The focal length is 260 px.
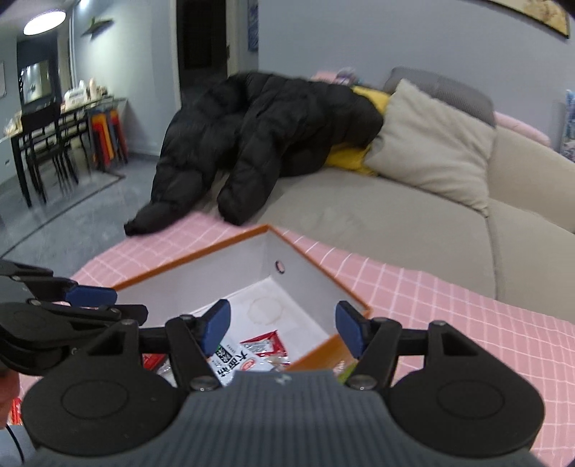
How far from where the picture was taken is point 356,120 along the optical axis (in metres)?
0.695

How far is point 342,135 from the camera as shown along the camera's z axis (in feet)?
2.432

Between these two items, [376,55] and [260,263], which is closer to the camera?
[260,263]

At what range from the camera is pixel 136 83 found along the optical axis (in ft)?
5.999

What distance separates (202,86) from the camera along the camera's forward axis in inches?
119.68

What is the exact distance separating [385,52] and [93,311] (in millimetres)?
1382

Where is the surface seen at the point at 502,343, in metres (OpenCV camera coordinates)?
(0.390, 0.182, 0.337)

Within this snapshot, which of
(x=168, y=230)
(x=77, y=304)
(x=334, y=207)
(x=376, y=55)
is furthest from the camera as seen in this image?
(x=376, y=55)

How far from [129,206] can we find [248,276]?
1499 mm

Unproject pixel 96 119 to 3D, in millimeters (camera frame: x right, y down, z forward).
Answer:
(-1706, -1115, 1814)

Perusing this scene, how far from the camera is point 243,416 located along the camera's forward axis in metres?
0.045

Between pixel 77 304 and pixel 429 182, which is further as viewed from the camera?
pixel 429 182

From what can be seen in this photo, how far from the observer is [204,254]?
37.5 cm

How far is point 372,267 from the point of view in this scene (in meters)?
0.508

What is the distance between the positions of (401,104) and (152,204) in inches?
33.88

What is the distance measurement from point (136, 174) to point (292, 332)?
2.181m

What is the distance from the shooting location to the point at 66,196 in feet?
5.962

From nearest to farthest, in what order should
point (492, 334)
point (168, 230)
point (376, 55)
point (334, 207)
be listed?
point (492, 334)
point (168, 230)
point (334, 207)
point (376, 55)

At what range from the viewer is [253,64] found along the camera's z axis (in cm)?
232.0

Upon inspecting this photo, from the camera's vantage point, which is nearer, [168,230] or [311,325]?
[311,325]

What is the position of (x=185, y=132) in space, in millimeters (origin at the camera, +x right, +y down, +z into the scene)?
(-273, -304, 667)

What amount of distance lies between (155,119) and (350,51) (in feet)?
5.541

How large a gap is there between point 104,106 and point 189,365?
106.14 inches
